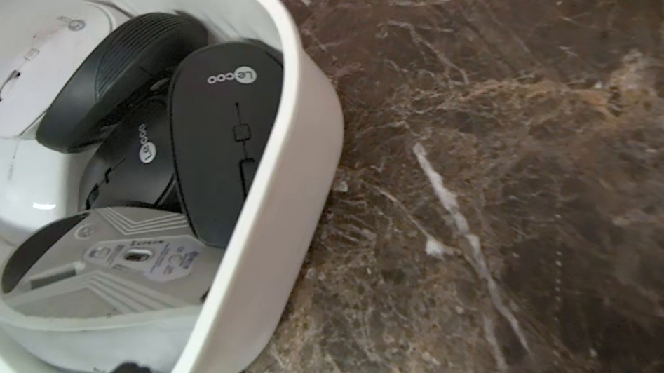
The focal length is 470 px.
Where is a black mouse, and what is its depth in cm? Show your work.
Pixel: (230, 78)
Endpoints: (185, 213), (243, 41)
Size in pixels = √((243 - 185)² + (213 - 41)²) = 182 px
Actual size ≈ 7.1 cm
Depth = focal length × actual size / size in pixels = 470 × 7.1 / 182 = 18.3 cm
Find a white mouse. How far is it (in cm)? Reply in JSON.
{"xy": [15, 95], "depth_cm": 24.8}
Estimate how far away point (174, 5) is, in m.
0.237
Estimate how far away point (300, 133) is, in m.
0.169
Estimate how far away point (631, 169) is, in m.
0.174
